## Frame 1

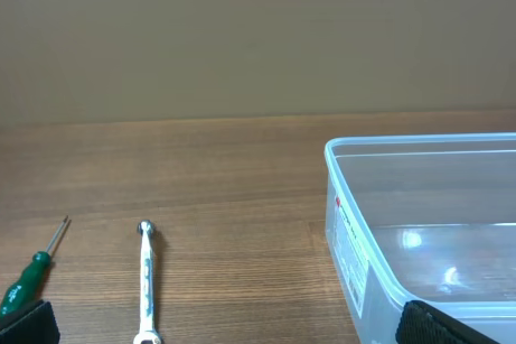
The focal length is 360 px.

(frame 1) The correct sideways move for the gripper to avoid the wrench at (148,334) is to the right.
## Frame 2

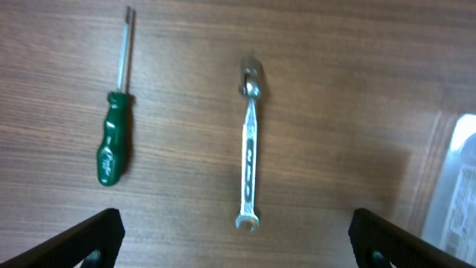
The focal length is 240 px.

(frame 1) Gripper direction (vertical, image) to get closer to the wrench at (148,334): down.
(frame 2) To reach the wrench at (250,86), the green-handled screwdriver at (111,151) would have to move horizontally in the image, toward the right.
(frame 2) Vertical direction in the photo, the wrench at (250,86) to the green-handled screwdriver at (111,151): down.
